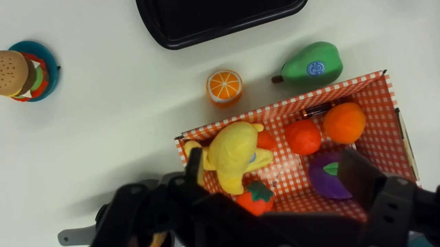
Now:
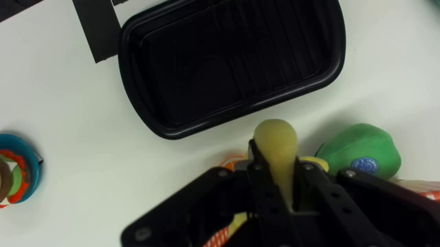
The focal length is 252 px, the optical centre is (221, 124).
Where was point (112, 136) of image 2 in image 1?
[121, 49]
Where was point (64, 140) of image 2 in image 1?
[80, 51]
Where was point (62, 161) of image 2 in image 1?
[77, 69]
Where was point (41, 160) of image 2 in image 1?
[59, 66]
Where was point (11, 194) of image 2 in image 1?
[33, 89]
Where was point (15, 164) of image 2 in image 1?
[38, 63]
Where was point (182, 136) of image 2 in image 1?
[180, 47]
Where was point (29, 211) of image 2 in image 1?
[45, 111]
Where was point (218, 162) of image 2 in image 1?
[206, 77]
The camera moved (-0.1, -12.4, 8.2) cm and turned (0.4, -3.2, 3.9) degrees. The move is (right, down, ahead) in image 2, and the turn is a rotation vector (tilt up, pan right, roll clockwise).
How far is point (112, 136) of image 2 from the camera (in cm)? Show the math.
Same point in image 1: (121, 49)
Lens distortion: small
Without the rotation = (121, 49) rotated by (-0.4, 3.2, -3.9) degrees = (132, 59)
Shift in y = 59 - 136 = -77 px
Pixels from centre = 59 - 124 = -65 px
Depth = (focal length * move down - pixels from centre * move ahead) / shift = (252 * (-12.4) - (-65) * 8.2) / (-77) = (-3124.8 - (-533)) / (-77) = -2591.8 / (-77) = 33.7 cm
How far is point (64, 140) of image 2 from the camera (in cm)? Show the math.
Same point in image 1: (80, 51)
Lens distortion: small
Without the rotation = (80, 51) rotated by (-0.4, 3.2, -3.9) degrees = (94, 64)
Shift in y = 64 - 140 = -76 px
Pixels from centre = 64 - 124 = -60 px
Depth = (focal length * move down - pixels from centre * move ahead) / shift = (252 * (-12.4) - (-60) * 8.2) / (-76) = (-3124.8 - (-492)) / (-76) = -2632.8 / (-76) = 34.6 cm
